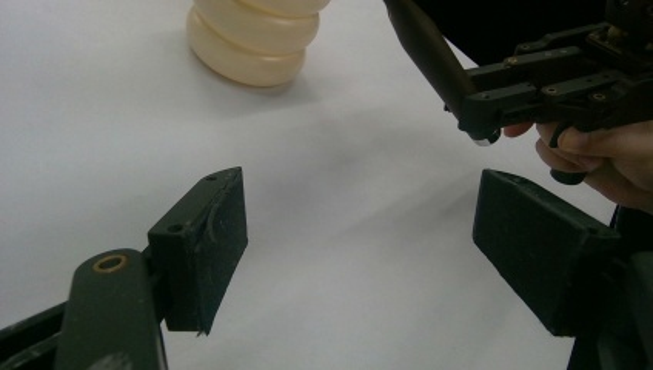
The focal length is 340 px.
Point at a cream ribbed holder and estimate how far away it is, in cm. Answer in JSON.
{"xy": [250, 34], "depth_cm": 24.2}
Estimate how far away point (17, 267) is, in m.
0.144
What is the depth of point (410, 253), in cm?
24.3
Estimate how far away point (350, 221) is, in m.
0.238
